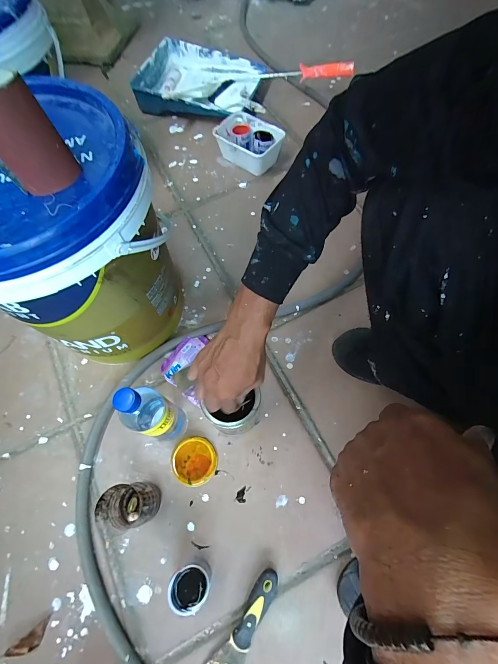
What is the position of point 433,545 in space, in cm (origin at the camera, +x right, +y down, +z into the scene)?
(7.3, 8.4, 12.2)

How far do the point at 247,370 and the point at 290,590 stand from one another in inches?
14.83

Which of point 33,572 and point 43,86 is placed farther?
point 33,572

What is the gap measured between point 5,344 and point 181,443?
1.464ft

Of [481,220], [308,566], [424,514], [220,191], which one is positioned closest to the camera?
[424,514]

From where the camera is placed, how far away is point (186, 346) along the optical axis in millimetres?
640

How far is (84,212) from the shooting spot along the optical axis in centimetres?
32.2

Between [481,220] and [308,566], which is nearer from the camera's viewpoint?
[481,220]

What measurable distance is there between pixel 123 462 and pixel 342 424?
41.3 centimetres

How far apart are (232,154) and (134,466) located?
79.1cm

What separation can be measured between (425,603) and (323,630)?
508 millimetres

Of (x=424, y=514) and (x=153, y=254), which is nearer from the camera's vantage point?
(x=424, y=514)

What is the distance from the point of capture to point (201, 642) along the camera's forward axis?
466 mm

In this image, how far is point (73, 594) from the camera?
49.1cm

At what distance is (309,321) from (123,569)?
21.96 inches

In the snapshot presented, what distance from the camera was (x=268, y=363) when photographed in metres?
0.638

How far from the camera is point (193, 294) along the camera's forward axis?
27.87 inches

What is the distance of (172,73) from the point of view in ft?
3.377

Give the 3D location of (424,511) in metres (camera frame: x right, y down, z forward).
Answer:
(0.075, 0.077, 0.133)

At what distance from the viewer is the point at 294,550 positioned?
1.671ft

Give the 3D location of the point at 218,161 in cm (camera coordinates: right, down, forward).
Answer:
(-8.6, -47.8, 86.4)

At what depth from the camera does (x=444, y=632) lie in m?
0.107

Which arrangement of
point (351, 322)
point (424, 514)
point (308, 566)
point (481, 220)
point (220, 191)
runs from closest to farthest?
point (424, 514) < point (481, 220) < point (308, 566) < point (351, 322) < point (220, 191)
